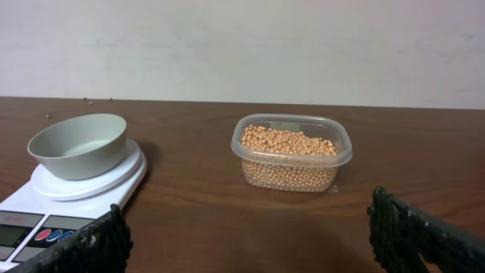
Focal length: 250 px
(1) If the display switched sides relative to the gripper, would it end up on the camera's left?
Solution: no
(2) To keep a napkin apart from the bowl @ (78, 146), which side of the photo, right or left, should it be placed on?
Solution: right
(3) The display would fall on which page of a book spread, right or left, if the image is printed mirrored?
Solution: right
